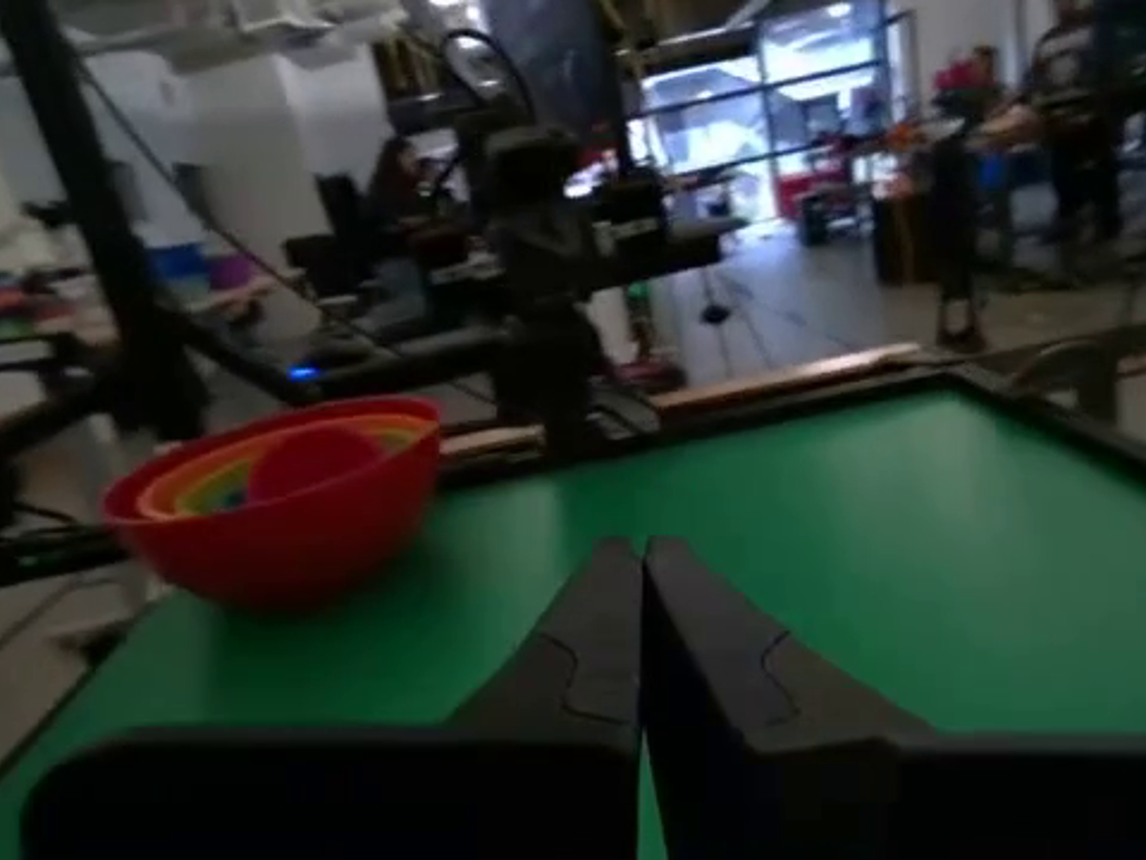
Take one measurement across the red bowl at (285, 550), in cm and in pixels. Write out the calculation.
Physical span ~ 20.2 cm
Edges: (143, 557), (437, 466)
Span in the image = sqrt((437 - 143)**2 + (557 - 466)**2) = 308 px
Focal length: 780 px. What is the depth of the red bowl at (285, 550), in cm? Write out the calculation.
Depth = focal length * physical span / span in the image = 780 * 20.2 / 308 = 51.2 cm
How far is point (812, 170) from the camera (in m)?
5.132
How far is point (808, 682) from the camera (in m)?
0.066
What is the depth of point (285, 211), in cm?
488.1
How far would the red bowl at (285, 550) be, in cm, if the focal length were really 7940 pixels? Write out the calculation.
Depth = focal length * physical span / span in the image = 7940 * 20.2 / 308 = 520.7 cm
